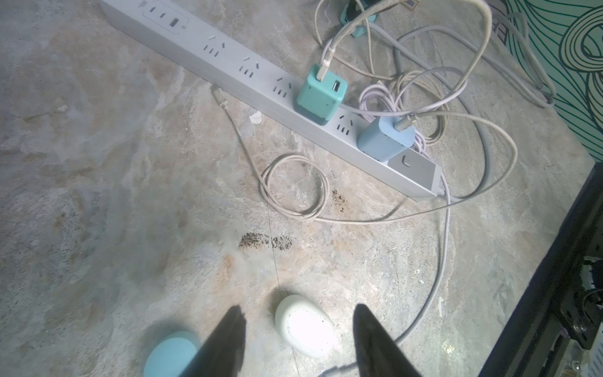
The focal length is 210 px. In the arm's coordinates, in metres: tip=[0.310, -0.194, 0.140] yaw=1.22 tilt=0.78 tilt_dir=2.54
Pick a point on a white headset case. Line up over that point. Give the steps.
White headset case: at (304, 326)
Going straight down, the gripper lands at: (266, 281)
Gap right in the image ≈ 0.033 m
Gap up in the image ≈ -0.034 m
Image right, in the arm's axes = (cos(yaw), sin(yaw)) = (cos(1.22), sin(1.22)) = (0.344, 0.939)
Image up, in the arm's axes = (-sin(yaw), cos(yaw)) = (-0.939, 0.344)
Move = gap right × image right + gap up × image up = 0.033 × (0.344, 0.939) + (-0.034) × (-0.939, 0.344) = (0.043, 0.019) m
Goal = tip + move = (0.310, -0.194) + (0.043, 0.019) = (0.353, -0.175) m
Length of the move = √(0.043² + 0.019²) = 0.047 m
Lined up before the move (within 0.02 m)? 0.047 ≥ 0.02, so no
